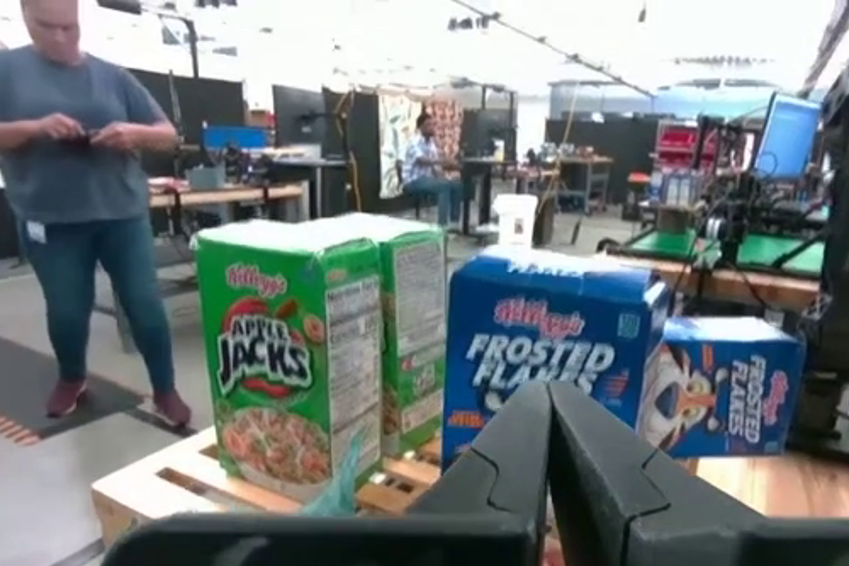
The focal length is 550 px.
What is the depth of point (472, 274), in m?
0.201
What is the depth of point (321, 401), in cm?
24.1
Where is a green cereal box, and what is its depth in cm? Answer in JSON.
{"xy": [287, 277], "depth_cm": 23.2}
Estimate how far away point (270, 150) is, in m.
4.390
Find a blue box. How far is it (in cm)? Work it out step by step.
Position in the image: (556, 315)
Opposite edges: (448, 355), (650, 365)
Size in pixels = √((650 − 448)² + (365 − 355)²) = 202 px
True size ≈ 7.3 cm
Distance from the camera = focal length × true size / size in pixels = 550 × 7.3 / 202 = 19.9 cm
